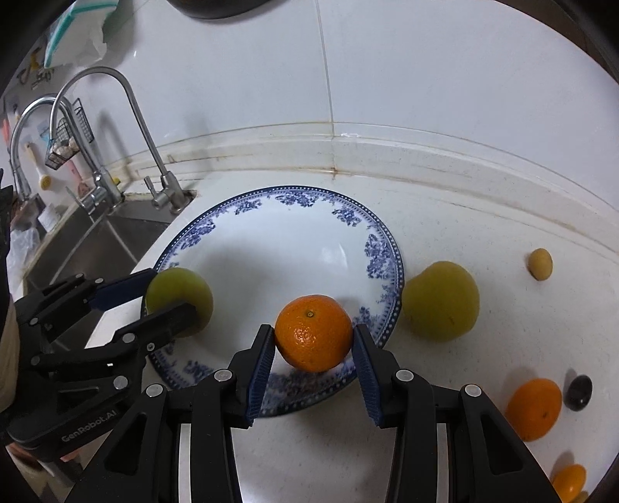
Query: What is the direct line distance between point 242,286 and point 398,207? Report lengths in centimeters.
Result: Looks like 16.6cm.
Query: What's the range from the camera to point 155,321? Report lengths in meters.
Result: I'd say 0.105m.
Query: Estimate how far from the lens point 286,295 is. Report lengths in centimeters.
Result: Around 17.0cm.
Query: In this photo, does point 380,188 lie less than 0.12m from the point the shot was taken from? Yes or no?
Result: No
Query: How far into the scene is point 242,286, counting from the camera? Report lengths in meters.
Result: Roughly 0.181m from the viewpoint.
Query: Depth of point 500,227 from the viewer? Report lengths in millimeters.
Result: Its depth is about 191mm.
